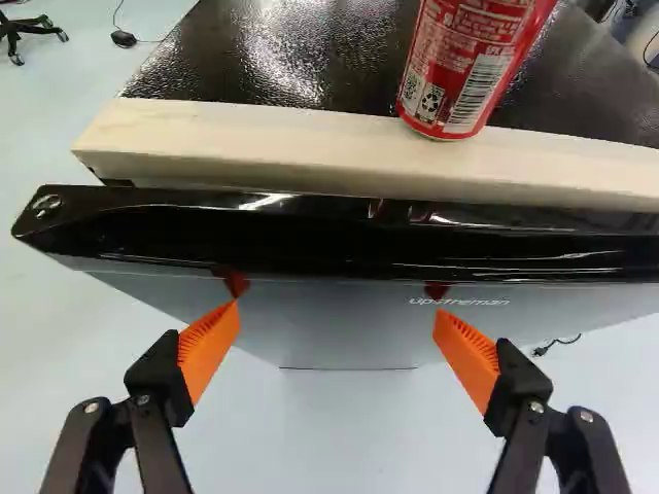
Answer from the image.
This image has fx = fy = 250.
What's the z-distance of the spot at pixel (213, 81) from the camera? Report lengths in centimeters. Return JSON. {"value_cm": 17.6}
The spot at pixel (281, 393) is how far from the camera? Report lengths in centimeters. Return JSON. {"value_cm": 75.7}
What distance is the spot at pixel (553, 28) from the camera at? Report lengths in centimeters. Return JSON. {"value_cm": 25.4}
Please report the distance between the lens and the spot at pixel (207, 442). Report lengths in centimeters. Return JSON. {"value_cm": 68.9}
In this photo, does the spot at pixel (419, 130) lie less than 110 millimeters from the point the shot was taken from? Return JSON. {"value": false}
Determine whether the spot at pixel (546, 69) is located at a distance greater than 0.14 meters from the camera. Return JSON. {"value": true}
